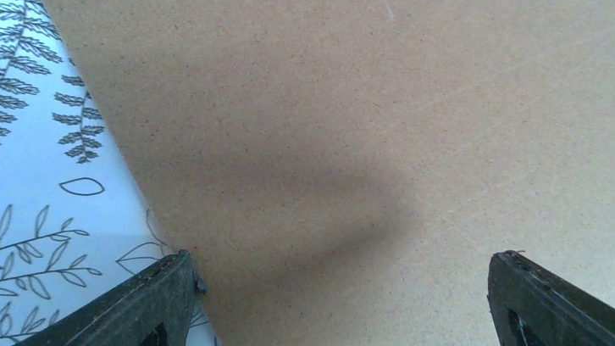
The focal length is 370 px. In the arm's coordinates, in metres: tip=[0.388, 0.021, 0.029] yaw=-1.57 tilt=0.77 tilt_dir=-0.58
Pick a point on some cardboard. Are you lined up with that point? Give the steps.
Cardboard: at (396, 108)
Where the gripper would land if it went straight down: (316, 266)
Error right in the image ≈ 0.028 m
Error up in the image ≈ 0.051 m
Image right, in the arm's axes = (cos(yaw), sin(yaw)) = (cos(-1.57), sin(-1.57)) = (0.001, -1.000)
Image up, in the arm's axes = (-sin(yaw), cos(yaw)) = (1.000, 0.001)
Move = error right * image right + error up * image up = 0.028 * (0.001, -1.000) + 0.051 * (1.000, 0.001) = (0.051, -0.028) m
Target = tip + move = (0.388, 0.021) + (0.051, -0.028) = (0.439, -0.007) m
Distance to move = sqrt(0.051^2 + (-0.028)^2) = 0.058 m
Lined up (within 0.02 m)? 0.058 >= 0.02, so no
